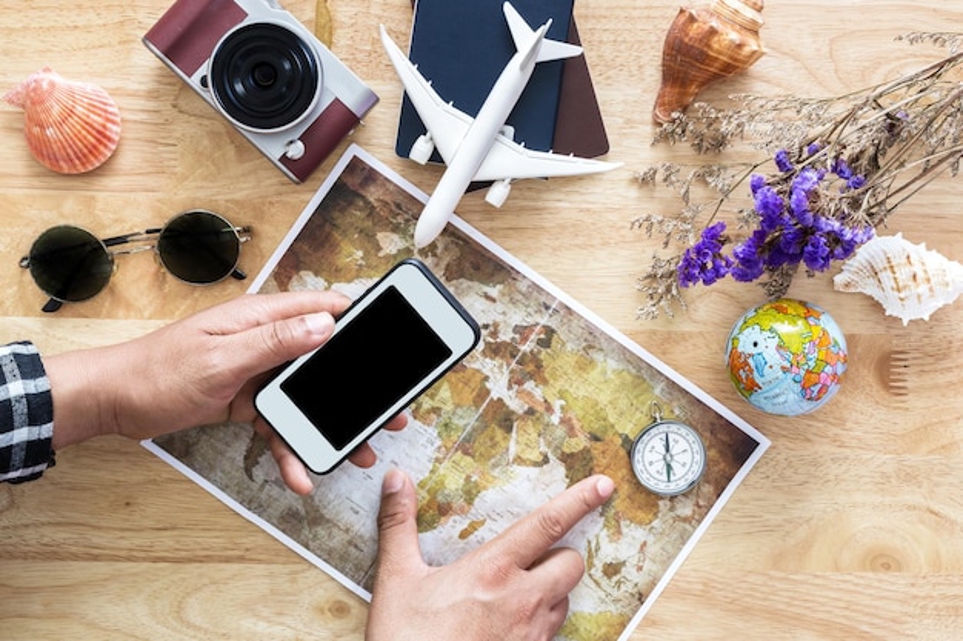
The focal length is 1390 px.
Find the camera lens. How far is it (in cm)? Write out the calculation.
Position in the image: (265, 76)
Endpoints: (213, 57), (316, 96)
Apparent size = sqrt((316 - 213)^2 + (96 - 57)^2) = 110 px
Physical size ≈ 6.2 cm
Distance = focal length * physical size / apparent size = 1390 * 6.2 / 110 = 78.3 cm
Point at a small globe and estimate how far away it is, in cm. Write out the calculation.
Position in the image: (786, 357)
Endpoints: (726, 343), (845, 369)
Apparent size = sqrt((845 - 726)^2 + (369 - 343)^2) = 122 px
Physical size ≈ 6.8 cm
Distance = focal length * physical size / apparent size = 1390 * 6.8 / 122 = 77.5 cm
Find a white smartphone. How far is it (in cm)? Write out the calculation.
Position in the image: (368, 366)
Endpoints: (285, 441), (449, 292)
Apparent size = sqrt((449 - 285)^2 + (441 - 292)^2) = 222 px
Physical size ≈ 12.4 cm
Distance = focal length * physical size / apparent size = 1390 * 12.4 / 222 = 77.6 cm
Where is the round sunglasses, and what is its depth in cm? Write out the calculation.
Position in the image: (94, 262)
Endpoints: (23, 268), (248, 237)
Apparent size = sqrt((248 - 23)^2 + (268 - 237)^2) = 227 px
Physical size ≈ 13.3 cm
Distance = focal length * physical size / apparent size = 1390 * 13.3 / 227 = 81.4 cm
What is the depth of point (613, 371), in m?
0.83
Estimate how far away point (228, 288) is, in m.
0.83
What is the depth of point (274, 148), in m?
0.80
